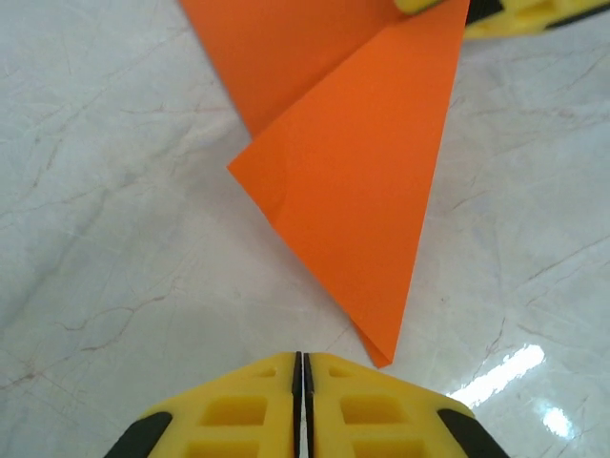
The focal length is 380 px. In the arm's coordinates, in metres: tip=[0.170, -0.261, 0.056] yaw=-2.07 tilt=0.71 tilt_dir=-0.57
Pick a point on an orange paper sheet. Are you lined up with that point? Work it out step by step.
Orange paper sheet: at (337, 172)
Going straight down, the gripper lands at: (295, 358)
Offset right in the image ≈ 0.017 m
Offset up in the image ≈ 0.070 m
Image right, in the arm's axes = (cos(yaw), sin(yaw)) = (cos(-2.07), sin(-2.07)) = (-0.479, -0.878)
Image up, in the arm's axes = (-sin(yaw), cos(yaw)) = (0.878, -0.479)
Move = offset right · image right + offset up · image up = 0.017 · (-0.479, -0.878) + 0.070 · (0.878, -0.479) = (0.053, -0.048) m
New position = tip + move = (0.170, -0.261) + (0.053, -0.048) = (0.223, -0.309) m
Length of the move = √(0.053² + (-0.048)²) = 0.072 m
Lined up (within 0.02 m)? 0.072 ≥ 0.02, so no
